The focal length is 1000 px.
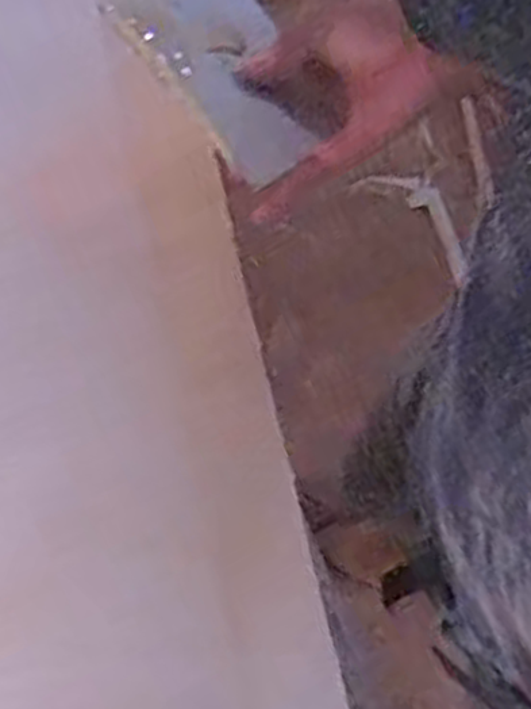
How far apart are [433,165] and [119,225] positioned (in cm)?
20.2

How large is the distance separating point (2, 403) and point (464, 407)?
0.31m

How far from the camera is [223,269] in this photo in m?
0.65

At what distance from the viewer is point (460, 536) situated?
0.45 meters

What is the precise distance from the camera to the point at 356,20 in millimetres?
596

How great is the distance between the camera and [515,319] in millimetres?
367

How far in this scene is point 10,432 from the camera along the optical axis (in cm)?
60.7

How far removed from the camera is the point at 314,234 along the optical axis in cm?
65.8

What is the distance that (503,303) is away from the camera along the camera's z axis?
0.38 m

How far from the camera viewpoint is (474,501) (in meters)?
0.42

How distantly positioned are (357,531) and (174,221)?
2.570ft

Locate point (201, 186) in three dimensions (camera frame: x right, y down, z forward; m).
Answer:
(-0.043, -0.110, 0.660)

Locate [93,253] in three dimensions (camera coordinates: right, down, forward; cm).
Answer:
(-11.3, -6.6, 64.9)

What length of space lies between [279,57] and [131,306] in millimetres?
176

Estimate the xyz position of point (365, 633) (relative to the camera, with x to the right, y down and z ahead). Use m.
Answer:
(0.129, 0.366, 1.312)

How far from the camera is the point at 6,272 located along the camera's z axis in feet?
2.10
